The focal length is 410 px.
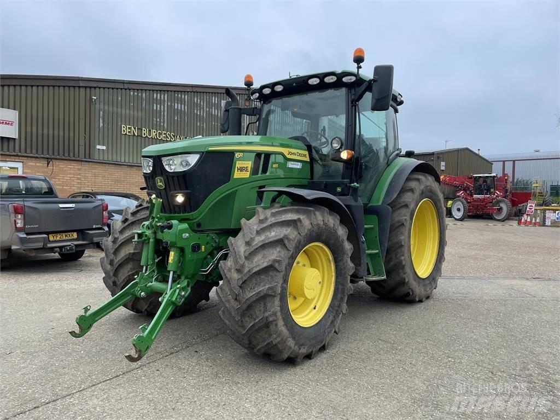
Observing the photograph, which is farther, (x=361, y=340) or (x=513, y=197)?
(x=513, y=197)

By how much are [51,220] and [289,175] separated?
5074 millimetres

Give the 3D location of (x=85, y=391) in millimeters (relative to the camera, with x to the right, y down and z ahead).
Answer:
(-1260, 1178, 2688)

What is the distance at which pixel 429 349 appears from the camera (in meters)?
3.54

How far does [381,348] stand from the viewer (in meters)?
3.54

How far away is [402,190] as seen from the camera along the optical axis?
193 inches

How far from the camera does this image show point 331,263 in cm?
360

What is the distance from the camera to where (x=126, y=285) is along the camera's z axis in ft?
12.7

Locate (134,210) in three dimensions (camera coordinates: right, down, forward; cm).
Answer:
(-149, 0, 423)

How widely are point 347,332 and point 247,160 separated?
6.14 feet

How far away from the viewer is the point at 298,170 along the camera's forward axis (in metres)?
4.12

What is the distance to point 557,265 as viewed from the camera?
8336 mm

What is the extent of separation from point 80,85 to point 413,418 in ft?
48.3

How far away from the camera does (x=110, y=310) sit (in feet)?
10.9

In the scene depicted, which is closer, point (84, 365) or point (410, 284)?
point (84, 365)

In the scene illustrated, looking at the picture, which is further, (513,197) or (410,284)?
(513,197)

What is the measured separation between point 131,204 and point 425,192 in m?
7.71

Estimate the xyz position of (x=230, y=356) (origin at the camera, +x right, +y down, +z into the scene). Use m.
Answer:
(-0.39, 1.16, 3.27)

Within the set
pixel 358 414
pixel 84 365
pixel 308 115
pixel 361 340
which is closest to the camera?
pixel 358 414

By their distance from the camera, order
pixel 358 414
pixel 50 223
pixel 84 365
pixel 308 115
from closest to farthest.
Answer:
1. pixel 358 414
2. pixel 84 365
3. pixel 308 115
4. pixel 50 223

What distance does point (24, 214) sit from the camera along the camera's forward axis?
22.3 feet

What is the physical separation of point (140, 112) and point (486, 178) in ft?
57.1

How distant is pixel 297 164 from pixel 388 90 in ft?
3.53
